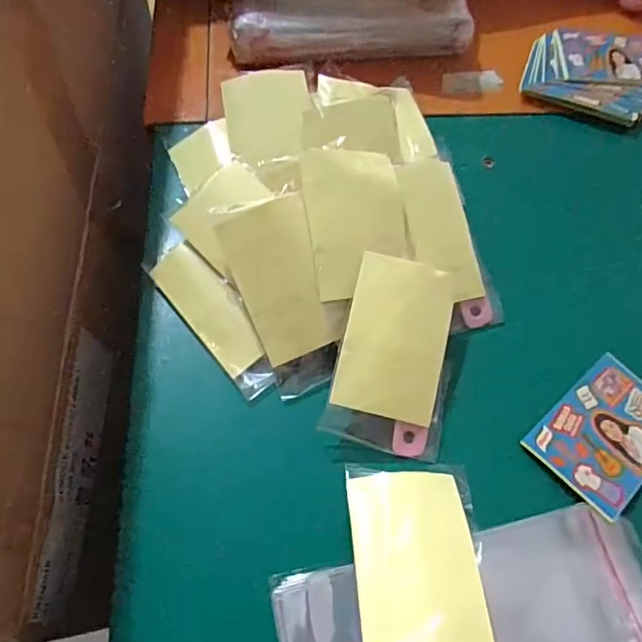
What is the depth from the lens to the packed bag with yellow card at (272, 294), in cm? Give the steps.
Opposite edges: (252, 204), (316, 351)
Actual size across the line of sight ≈ 9.6 cm
Apparent size = √((316 − 252)² + (351 − 204)²) = 160 px
Focal length ≈ 540 px
Distance from the camera = focal length × actual size ÷ apparent size = 540 × 9.6 ÷ 160 = 32.4 cm
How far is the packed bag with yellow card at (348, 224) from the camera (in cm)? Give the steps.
Opposite edges: (325, 148), (350, 298)
Actual size across the line of sight ≈ 9.3 cm
Apparent size = √((350 − 325)² + (298 − 148)²) = 152 px
Distance from the camera = focal length × actual size ÷ apparent size = 540 × 9.3 ÷ 152 = 33.0 cm
